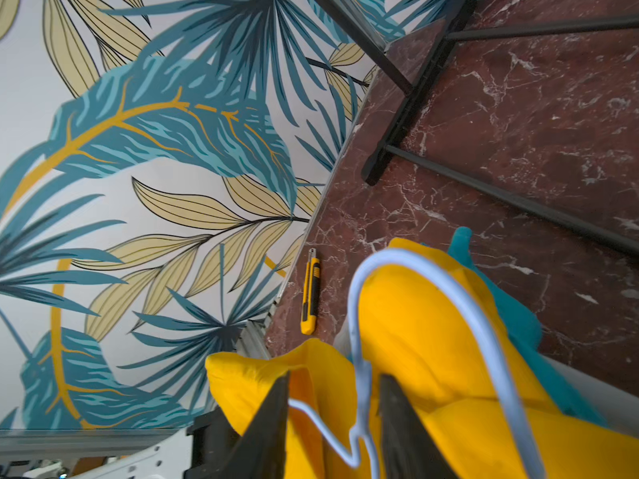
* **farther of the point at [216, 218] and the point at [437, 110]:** the point at [216, 218]
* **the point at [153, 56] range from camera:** 0.48 m
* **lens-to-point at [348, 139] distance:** 0.62 m
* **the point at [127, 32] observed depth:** 0.46 m
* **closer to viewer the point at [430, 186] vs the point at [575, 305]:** the point at [575, 305]
